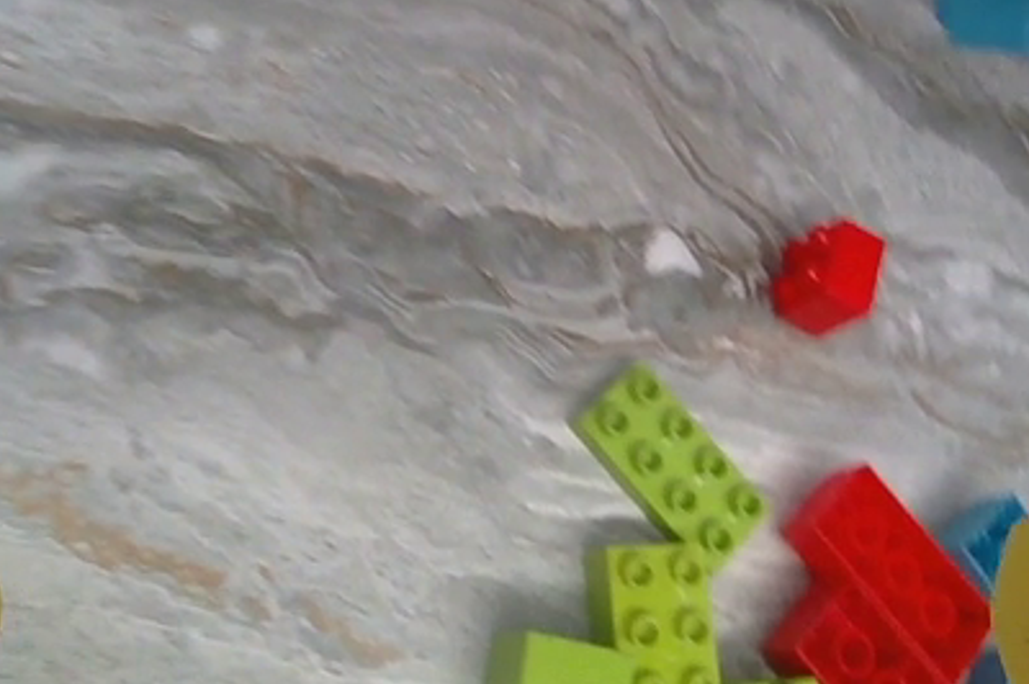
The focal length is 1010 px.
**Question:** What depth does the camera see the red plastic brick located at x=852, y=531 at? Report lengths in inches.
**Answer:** 12.6 inches.

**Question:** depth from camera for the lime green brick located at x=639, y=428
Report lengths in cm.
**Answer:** 32.3 centimeters.

